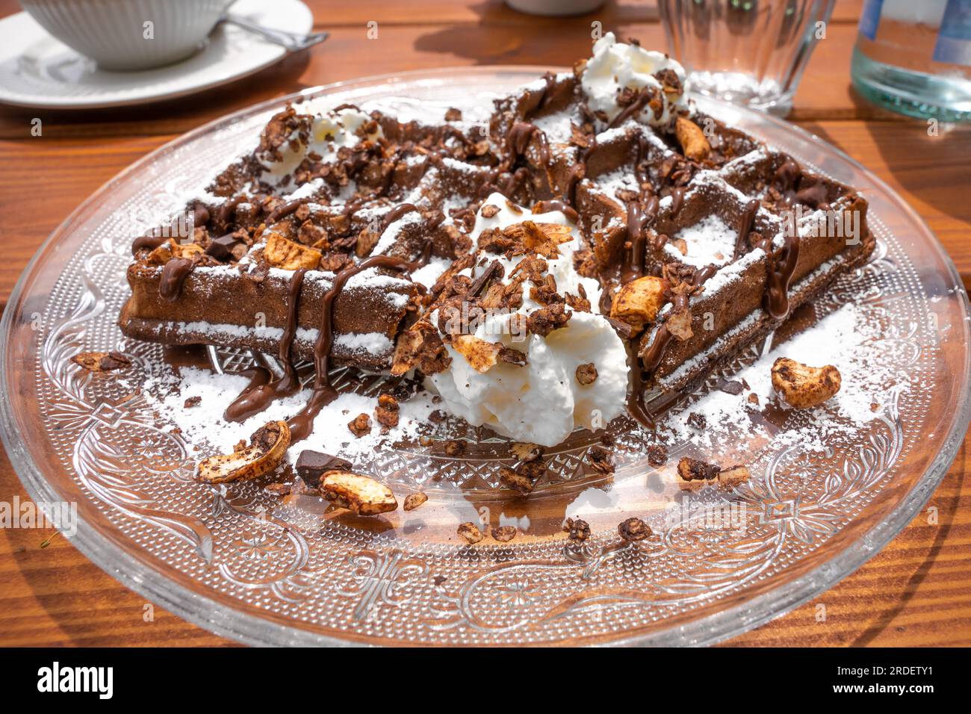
Which is nearest the camera out of the nut piece @ (248,456) and the chocolate waffle? The nut piece
camera to the whipped cream dollop @ (549,357) distance pls About 267 millimetres
how far is the chocolate waffle @ (423,203) from the whipped cream dollop @ (549,357) in real life About 67 millimetres
Determine the distance from the nut piece @ (248,456) to the metal spoon @ (277,35). About 218 millimetres
Figure out the length of the chocolate waffle. About 194 millimetres
length the nut piece @ (248,456) please About 24 millimetres
width of the whipped cream dollop @ (549,357)? About 47 millimetres
